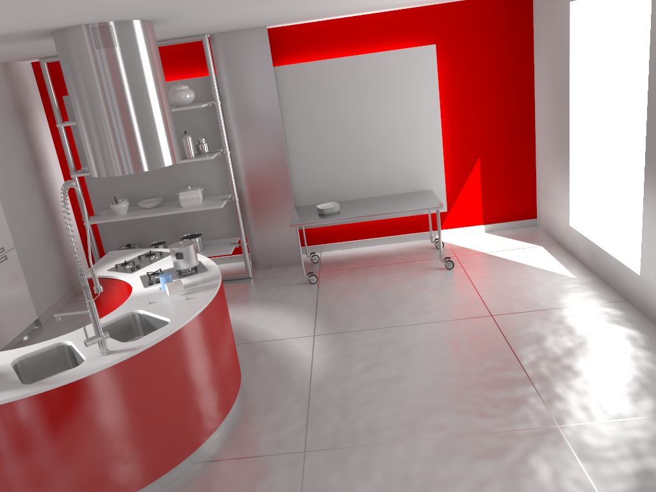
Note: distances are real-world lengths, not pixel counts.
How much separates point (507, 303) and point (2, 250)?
15.4 ft

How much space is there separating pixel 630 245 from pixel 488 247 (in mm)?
1560

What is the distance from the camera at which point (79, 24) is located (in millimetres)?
3442

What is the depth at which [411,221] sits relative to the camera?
679cm

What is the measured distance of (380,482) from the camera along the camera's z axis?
3087 mm

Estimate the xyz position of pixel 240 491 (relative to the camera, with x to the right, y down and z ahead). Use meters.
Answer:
(-0.49, 1.37, 3.16)

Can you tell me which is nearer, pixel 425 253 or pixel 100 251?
pixel 425 253

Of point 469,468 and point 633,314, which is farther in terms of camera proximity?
point 633,314

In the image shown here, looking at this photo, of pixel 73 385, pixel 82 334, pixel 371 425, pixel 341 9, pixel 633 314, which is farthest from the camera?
pixel 341 9

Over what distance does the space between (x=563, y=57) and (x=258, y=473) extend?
4585 mm

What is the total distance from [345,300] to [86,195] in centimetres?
349

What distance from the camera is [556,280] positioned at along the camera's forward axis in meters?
5.25

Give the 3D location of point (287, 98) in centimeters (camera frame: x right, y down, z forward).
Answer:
(-43, -158, 607)

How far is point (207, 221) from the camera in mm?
6516

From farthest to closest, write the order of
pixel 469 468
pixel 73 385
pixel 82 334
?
pixel 82 334
pixel 469 468
pixel 73 385

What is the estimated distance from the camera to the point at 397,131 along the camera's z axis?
20.2 feet

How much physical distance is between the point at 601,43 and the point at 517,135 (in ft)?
4.71

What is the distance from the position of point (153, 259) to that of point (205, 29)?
7.07ft

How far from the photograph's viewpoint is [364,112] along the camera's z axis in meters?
6.11

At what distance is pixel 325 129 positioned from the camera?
6168 millimetres

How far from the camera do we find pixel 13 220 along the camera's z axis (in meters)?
5.61

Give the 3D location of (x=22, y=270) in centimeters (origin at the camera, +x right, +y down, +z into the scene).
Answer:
(-305, 24, 567)

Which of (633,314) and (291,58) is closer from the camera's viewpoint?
(633,314)
